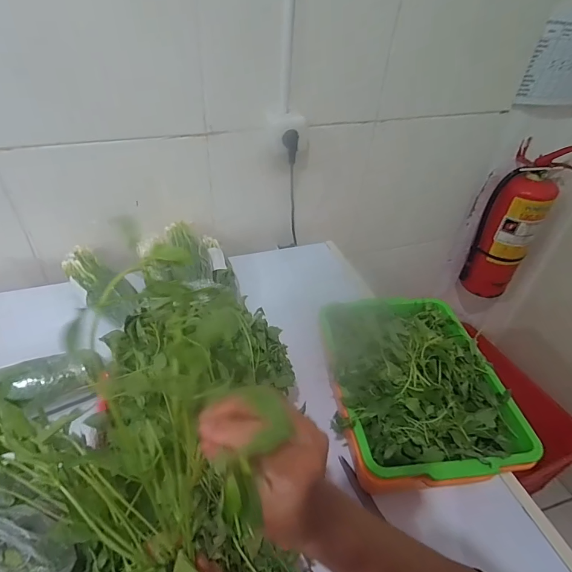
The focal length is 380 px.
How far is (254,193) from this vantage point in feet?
2.902

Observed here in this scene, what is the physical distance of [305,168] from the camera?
907 mm

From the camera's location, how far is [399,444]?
0.493 meters

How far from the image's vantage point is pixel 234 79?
730 millimetres

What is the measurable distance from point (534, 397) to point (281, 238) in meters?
1.044

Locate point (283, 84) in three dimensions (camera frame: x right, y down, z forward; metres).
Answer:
(-0.006, -0.398, 0.748)

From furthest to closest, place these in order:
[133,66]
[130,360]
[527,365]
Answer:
1. [527,365]
2. [133,66]
3. [130,360]

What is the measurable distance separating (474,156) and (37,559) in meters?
1.236

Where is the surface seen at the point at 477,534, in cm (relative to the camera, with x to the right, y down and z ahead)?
(24.9, 32.3, 50.9)

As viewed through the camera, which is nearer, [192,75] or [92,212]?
[192,75]

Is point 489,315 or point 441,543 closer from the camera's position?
point 441,543

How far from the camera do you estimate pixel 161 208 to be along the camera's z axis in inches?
33.40

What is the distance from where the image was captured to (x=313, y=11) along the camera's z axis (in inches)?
27.78

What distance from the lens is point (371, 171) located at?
98.2cm

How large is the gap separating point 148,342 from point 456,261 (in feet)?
3.781

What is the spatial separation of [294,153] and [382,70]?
0.267 meters

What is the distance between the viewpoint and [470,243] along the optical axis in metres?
1.297

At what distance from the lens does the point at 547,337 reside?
1.504 m

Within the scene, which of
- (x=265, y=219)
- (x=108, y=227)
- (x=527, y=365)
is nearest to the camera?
(x=108, y=227)

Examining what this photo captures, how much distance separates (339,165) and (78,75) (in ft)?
1.867

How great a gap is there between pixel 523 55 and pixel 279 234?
2.402 ft

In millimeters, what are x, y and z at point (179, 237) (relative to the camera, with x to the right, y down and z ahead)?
(-222, -104, 783)

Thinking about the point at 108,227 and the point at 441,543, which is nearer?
the point at 441,543
